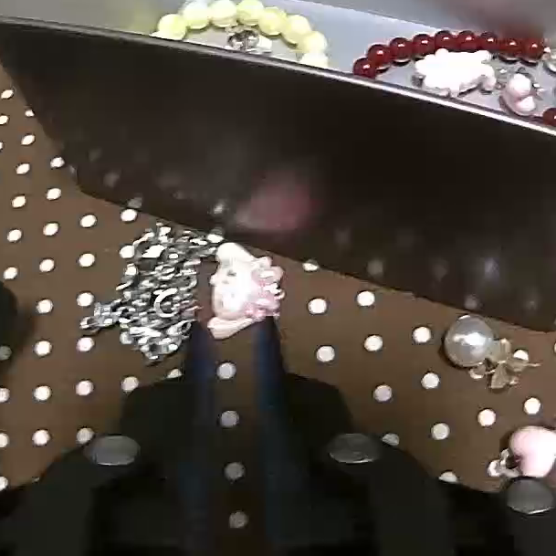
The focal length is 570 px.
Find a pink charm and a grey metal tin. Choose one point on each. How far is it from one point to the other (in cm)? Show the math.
Pink charm: pixel (242, 297), depth ≈ 13.5 cm
Grey metal tin: pixel (383, 167), depth ≈ 9.6 cm
Difference in the image plane ≈ 3.7 cm
Depth difference = 13.5 - 9.6 = 3.9 cm
Total distance = √(difference in the image plane² + depth difference²) = √(3.7² + 3.9²) = 5.4 cm
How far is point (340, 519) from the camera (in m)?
0.067
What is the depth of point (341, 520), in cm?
6.6
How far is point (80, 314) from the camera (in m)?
0.144
